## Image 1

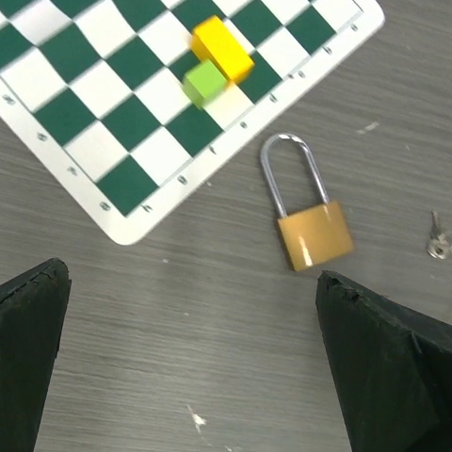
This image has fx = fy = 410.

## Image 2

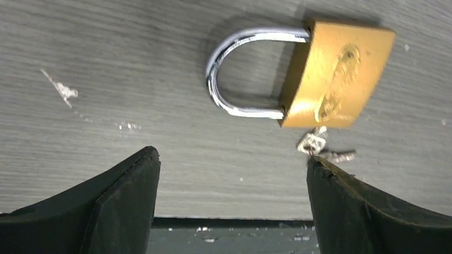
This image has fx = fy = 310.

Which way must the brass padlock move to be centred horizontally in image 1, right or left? left
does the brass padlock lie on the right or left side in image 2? right
